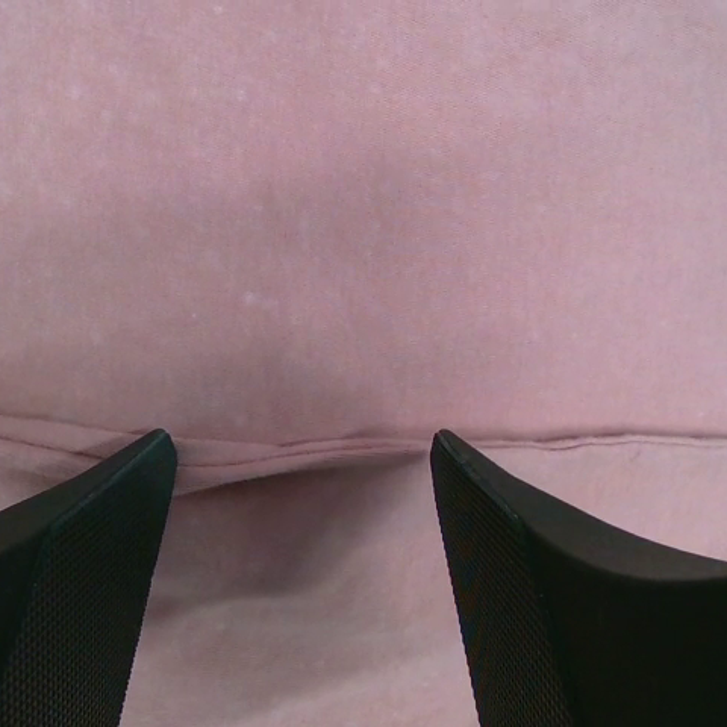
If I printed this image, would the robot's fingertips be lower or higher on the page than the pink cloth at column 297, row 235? lower
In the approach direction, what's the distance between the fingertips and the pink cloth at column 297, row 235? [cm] 4.6 cm
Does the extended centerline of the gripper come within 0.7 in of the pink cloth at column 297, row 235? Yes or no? no
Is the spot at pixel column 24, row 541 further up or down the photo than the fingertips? down
